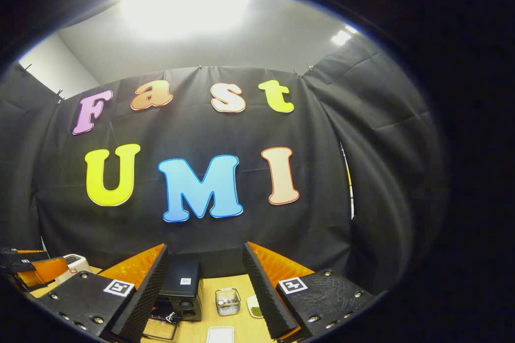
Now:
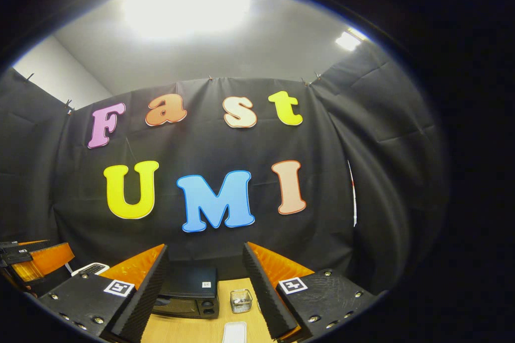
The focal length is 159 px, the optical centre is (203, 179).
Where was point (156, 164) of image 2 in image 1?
[137, 147]
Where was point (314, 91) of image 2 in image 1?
[306, 81]
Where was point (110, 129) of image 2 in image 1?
[96, 115]
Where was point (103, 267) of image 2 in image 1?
[79, 259]
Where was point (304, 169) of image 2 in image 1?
[296, 157]
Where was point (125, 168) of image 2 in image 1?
[106, 152]
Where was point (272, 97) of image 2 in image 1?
[263, 85]
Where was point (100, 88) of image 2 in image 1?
[91, 80]
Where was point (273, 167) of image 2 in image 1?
[263, 153]
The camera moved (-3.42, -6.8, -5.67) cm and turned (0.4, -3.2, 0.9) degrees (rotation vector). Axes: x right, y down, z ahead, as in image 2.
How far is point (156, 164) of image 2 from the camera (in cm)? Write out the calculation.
Same point in image 1: (137, 147)
Lens distortion: too large to triangulate
Depth ≈ 73.8 cm
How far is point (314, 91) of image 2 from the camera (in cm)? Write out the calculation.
Same point in image 1: (306, 81)
Lens distortion: too large to triangulate
Depth ≈ 72.0 cm
